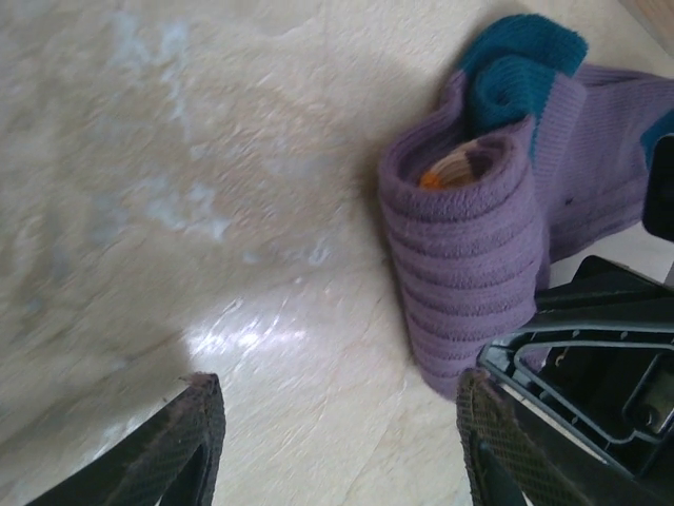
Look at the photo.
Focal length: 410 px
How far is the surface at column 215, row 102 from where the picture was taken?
9.1 centimetres

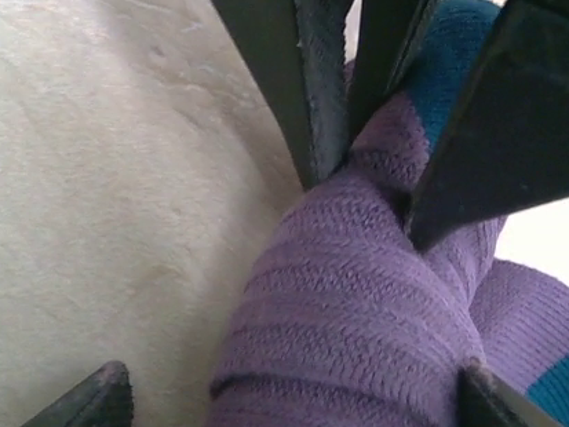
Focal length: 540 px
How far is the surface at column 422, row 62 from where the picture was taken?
11.6 centimetres

